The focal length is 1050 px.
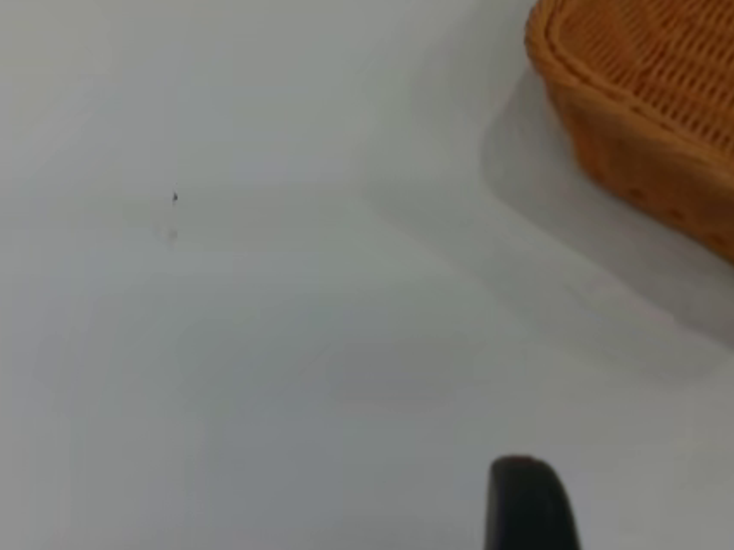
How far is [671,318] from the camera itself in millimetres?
485

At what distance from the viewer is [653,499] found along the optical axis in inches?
4.46

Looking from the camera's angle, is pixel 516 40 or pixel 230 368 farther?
pixel 516 40

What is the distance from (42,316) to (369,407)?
0.513 feet

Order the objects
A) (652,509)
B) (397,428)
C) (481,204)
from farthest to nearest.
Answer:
(481,204)
(397,428)
(652,509)

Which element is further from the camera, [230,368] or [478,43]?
[478,43]

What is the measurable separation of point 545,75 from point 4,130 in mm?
270

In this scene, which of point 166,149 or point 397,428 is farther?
point 166,149

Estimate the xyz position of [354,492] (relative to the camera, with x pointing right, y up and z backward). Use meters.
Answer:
(-0.006, -0.093, -0.450)

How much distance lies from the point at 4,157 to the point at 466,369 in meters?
0.249

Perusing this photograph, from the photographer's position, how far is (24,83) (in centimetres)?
54.1

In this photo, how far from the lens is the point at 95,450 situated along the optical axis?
0.457 metres

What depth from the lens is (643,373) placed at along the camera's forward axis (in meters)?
0.474

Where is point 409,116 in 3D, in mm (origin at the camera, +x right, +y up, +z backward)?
(21, 80, -533)

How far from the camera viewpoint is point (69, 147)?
524 millimetres

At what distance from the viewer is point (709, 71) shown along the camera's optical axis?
1.728ft

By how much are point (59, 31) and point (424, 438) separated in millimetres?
288

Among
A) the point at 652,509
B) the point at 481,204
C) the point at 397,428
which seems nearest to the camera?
the point at 652,509

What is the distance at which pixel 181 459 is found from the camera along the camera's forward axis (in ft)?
1.494

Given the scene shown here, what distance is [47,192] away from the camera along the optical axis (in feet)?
1.683

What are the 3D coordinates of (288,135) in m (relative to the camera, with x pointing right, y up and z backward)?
(-0.039, 0.070, -0.528)

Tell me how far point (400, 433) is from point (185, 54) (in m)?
0.231

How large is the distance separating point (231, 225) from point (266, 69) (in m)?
0.092
